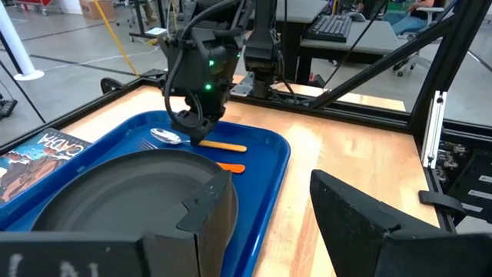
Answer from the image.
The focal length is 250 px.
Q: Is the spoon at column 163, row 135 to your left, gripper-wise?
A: yes
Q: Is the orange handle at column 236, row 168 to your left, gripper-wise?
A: yes
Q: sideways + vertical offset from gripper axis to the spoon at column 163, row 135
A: Move 18.6 cm left and 10.8 cm down.
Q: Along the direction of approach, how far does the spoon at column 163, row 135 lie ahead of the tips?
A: 38.9 cm forward.
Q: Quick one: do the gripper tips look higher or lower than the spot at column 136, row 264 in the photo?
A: The gripper tips are higher in the photo.
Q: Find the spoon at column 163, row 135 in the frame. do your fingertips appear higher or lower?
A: The fingertips are lower in the frame.
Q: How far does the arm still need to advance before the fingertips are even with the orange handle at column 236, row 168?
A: Around 30.4 cm forward.
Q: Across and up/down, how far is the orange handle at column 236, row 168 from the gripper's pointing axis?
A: Go 3.2 cm left and 14.3 cm down.
